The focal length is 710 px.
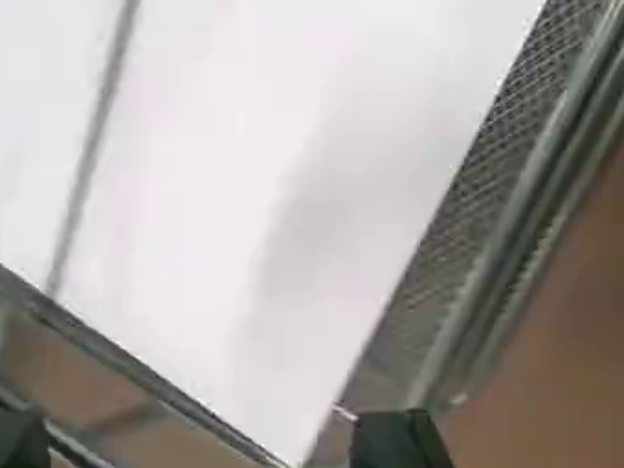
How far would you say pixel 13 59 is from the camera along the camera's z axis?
27.5 cm

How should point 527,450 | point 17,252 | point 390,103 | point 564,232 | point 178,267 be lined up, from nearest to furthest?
point 390,103
point 178,267
point 17,252
point 564,232
point 527,450

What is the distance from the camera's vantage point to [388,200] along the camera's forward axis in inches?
9.27

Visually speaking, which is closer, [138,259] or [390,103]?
[390,103]

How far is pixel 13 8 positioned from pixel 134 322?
135mm

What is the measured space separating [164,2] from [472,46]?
10.9cm

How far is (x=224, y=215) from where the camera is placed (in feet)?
0.848

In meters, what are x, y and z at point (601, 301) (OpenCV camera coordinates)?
(0.146, 0.034, 0.376)

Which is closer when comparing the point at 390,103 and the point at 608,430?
the point at 390,103

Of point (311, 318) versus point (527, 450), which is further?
point (527, 450)

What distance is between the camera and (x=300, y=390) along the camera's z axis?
265 millimetres

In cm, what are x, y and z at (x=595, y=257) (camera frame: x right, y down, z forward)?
(14.2, 1.2, 37.2)

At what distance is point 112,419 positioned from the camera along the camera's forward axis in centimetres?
29.4

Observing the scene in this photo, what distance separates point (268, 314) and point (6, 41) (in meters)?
0.153

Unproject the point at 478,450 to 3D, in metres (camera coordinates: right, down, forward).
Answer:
(0.094, 0.124, 0.421)

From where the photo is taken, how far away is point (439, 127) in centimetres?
22.4

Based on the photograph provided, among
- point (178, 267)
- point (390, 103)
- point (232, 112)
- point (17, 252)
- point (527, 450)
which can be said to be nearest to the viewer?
point (390, 103)

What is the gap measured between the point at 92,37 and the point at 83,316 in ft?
0.381

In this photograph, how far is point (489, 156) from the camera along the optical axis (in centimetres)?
22.3

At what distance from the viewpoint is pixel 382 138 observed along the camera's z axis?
0.231 meters

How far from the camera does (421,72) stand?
222 mm

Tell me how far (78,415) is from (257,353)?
0.082 meters

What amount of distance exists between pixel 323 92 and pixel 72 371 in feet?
0.557
